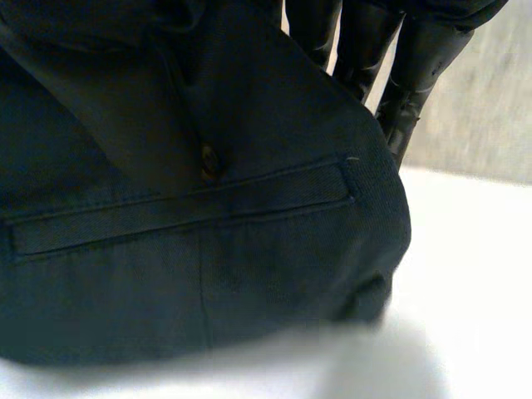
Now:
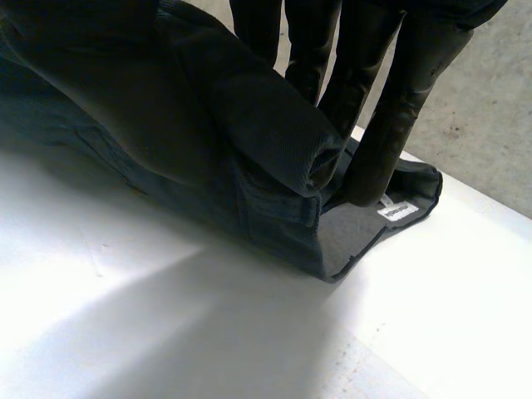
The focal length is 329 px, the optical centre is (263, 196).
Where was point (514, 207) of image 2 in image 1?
out of view
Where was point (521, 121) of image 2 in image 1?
out of view
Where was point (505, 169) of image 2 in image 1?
out of view
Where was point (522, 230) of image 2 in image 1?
out of view
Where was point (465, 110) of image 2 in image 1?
out of view
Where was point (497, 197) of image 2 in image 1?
out of view
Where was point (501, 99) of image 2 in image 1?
out of view
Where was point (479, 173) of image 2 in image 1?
out of view
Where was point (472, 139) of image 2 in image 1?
out of view
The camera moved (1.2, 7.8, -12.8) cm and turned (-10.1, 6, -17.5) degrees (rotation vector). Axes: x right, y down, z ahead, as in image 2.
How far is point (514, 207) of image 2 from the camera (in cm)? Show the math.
Same point in image 1: out of view, so can't triangulate
Depth by eye ≈ 56.1 cm
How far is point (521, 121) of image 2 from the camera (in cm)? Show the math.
Same point in image 1: out of view, so can't triangulate
Depth by eye ≈ 53.2 cm
